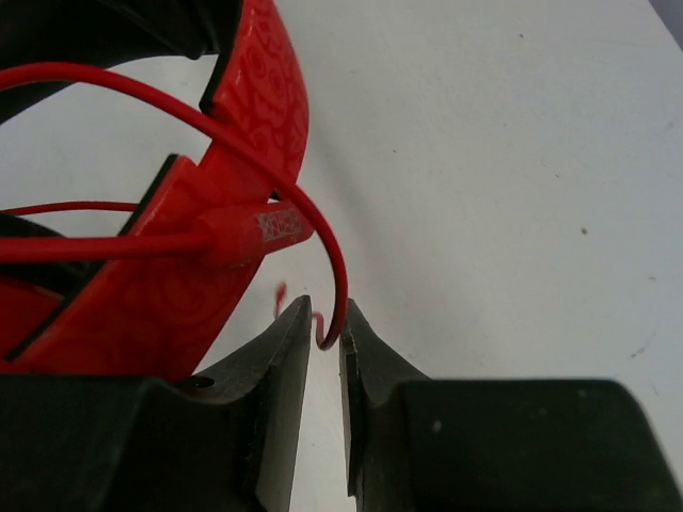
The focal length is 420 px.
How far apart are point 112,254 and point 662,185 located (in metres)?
0.473

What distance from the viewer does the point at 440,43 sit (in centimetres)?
40.3

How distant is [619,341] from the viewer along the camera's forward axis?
1.135 feet

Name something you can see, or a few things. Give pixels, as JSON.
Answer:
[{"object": "red patterned band", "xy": [267, 96]}, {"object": "thicker red cord fitting", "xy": [251, 233]}]

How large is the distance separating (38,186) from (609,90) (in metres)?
0.525

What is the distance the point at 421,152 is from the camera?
0.370 metres

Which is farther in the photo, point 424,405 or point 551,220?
point 551,220

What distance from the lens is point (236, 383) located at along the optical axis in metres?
0.075

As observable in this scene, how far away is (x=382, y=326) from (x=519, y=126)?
231 mm

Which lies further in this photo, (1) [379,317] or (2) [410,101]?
(2) [410,101]

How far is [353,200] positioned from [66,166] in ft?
0.764

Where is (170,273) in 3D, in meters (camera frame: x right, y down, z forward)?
(-0.035, 0.002, 0.084)

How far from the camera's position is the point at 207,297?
93 mm

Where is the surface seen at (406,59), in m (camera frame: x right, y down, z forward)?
(0.061, -0.193, 0.394)

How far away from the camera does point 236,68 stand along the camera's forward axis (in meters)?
0.095

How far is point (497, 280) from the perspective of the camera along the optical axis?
34.8 cm

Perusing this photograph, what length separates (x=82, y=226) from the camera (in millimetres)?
321

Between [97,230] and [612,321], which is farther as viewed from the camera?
[612,321]
